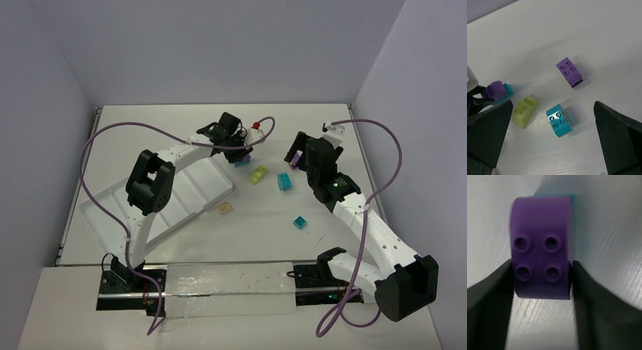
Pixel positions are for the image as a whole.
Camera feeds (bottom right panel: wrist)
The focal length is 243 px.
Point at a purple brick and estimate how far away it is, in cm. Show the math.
Location: (542, 247)
Opposite edges: (541, 197), (541, 299)
Size in the image = 299 - 197 = 102 px
Actual size ≈ 5.6 cm
Distance from the camera = focal length * actual size / size in the image = 243 * 5.6 / 102 = 13.3 cm
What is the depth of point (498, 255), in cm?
19.3
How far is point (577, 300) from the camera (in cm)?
11.2
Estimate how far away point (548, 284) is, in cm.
12.9
